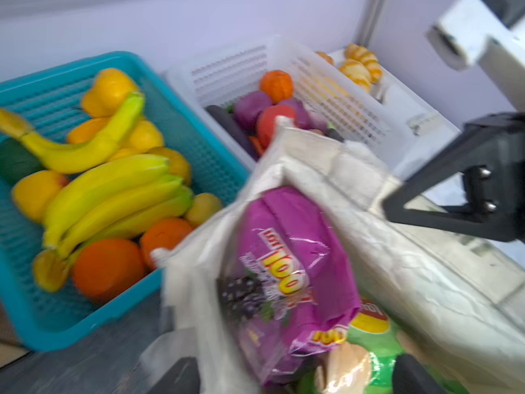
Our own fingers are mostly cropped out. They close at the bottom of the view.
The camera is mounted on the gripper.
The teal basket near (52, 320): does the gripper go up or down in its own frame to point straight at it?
down
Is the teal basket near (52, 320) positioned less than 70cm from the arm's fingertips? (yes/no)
yes
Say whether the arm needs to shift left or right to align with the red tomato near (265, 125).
left
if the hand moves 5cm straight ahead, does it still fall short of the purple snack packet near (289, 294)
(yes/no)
yes
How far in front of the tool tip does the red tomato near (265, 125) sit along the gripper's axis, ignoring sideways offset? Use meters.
0.374m
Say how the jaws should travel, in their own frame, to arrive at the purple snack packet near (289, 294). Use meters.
0.002m right, 0.074m down, 0.123m forward
